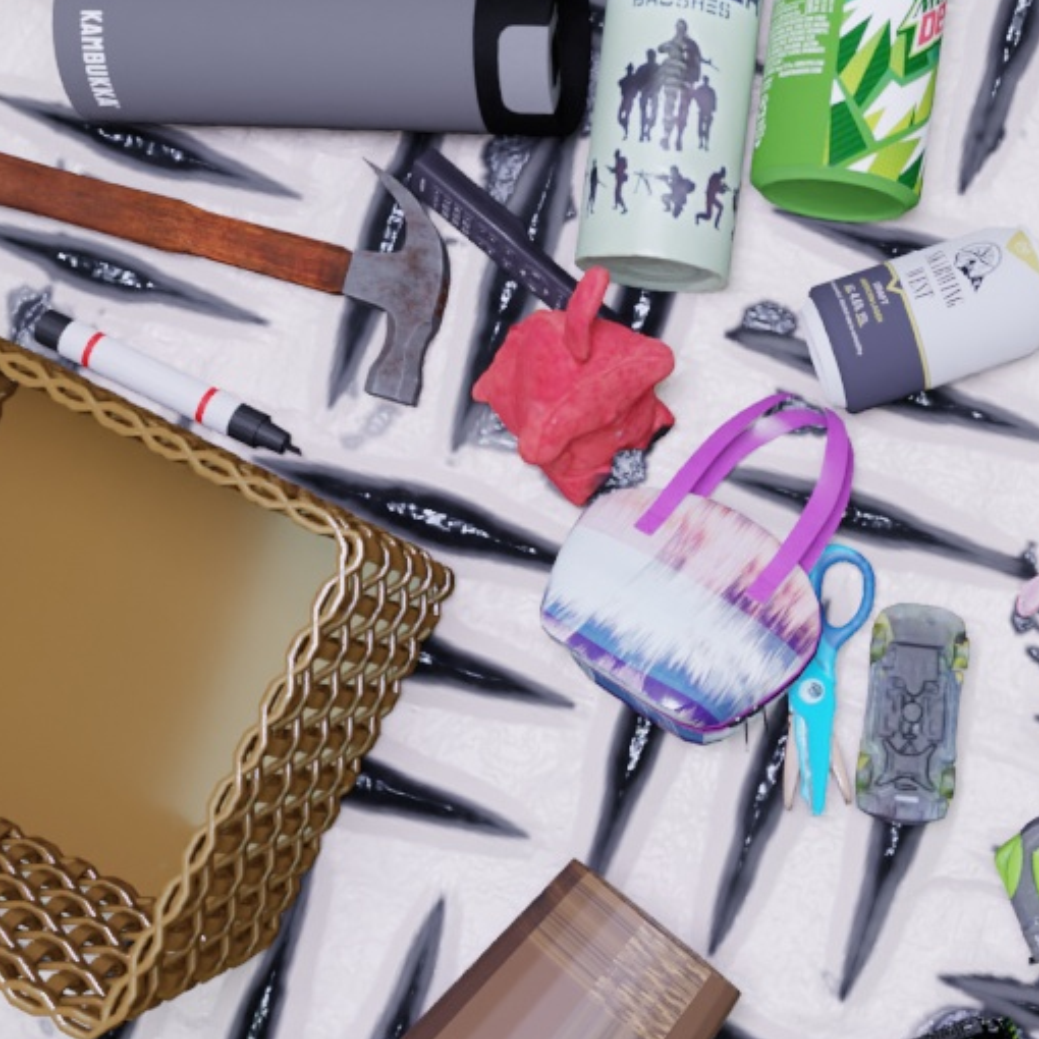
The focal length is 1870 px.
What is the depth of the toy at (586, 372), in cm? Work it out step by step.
Edges: (524, 461), (666, 344)
Real span parallel to the image plane ≈ 8.6 cm
Span in the image = √((666 − 524)² + (461 − 344)²) = 184 px
Distance from the camera = focal length × real span ÷ span in the image = 1870 × 8.6 ÷ 184 = 87.4 cm
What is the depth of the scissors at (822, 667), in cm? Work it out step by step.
Edges: (853, 548), (807, 806)
Real span parallel to the image plane ≈ 12.6 cm
Span in the image = √((853 − 807)² + (806 − 548)²) = 262 px
Distance from the camera = focal length × real span ÷ span in the image = 1870 × 12.6 ÷ 262 = 89.9 cm
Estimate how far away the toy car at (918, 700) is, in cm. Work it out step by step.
Edges: (925, 604), (900, 824)
Real span parallel to the image plane ≈ 10.6 cm
Span in the image = √((925 − 900)² + (824 − 604)²) = 221 px
Distance from the camera = focal length × real span ÷ span in the image = 1870 × 10.6 ÷ 221 = 89.7 cm
